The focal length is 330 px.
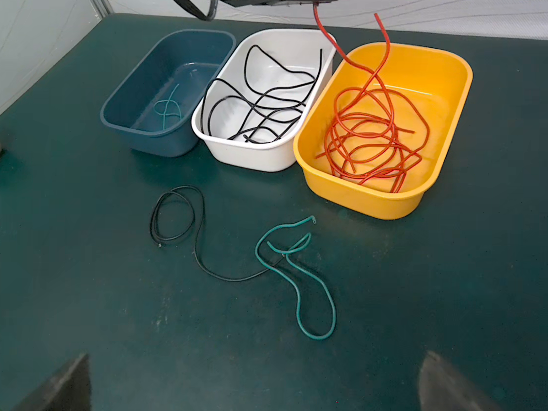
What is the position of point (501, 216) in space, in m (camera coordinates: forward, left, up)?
(0.386, -0.250, -0.010)

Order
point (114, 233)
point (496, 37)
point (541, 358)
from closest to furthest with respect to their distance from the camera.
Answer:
point (541, 358) < point (114, 233) < point (496, 37)

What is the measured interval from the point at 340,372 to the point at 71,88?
2.371ft

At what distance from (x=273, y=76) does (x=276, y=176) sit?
210 millimetres

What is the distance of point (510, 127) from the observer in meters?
0.447

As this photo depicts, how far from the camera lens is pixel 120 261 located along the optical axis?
43.2 cm

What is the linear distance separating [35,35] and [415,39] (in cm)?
82.0

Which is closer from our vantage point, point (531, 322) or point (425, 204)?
point (531, 322)

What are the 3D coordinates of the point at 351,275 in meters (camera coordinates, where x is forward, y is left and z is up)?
(0.377, -0.084, -0.071)

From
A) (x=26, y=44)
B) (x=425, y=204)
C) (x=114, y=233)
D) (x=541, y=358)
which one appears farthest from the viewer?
(x=26, y=44)

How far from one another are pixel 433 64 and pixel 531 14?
221 millimetres

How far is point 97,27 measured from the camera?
82.1cm

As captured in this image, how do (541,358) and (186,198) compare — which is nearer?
(541,358)

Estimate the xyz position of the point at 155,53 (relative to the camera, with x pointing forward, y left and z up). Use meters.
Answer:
(0.584, 0.217, 0.262)

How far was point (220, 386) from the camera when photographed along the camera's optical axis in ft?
1.111

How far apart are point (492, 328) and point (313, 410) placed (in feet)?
0.593

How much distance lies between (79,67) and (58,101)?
0.109 m

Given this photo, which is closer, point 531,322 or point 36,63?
point 531,322

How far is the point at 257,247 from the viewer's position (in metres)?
0.411

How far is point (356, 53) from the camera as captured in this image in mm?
480

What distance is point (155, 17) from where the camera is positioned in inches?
31.43

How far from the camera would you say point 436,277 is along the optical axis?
363 mm

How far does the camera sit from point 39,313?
16.19 inches
